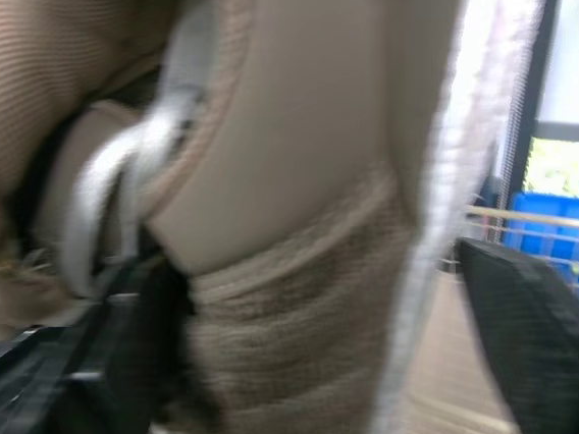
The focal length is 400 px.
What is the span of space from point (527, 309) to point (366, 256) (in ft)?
0.101

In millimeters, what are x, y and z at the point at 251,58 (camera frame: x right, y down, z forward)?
(-6, -24, 60)

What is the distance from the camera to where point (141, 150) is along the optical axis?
7.5cm

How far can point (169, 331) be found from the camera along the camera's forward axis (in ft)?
0.250

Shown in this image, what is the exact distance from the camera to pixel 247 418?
0.078 meters

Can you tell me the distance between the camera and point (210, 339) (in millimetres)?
75

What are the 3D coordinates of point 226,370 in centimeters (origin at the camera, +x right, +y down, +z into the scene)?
(-1.2, 2.9, 7.6)

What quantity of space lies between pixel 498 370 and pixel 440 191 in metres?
0.039

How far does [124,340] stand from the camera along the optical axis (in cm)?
6.6

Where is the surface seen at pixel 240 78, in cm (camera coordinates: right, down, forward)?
(-0.8, -2.1, 6.0)

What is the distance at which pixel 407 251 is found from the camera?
0.244 ft

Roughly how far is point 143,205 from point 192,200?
0.49 inches

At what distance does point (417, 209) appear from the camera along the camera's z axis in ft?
0.237

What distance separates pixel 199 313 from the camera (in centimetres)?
7.6

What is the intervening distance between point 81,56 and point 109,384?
0.060 m

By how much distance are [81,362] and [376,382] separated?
0.173 feet

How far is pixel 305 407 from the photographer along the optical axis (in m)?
0.077
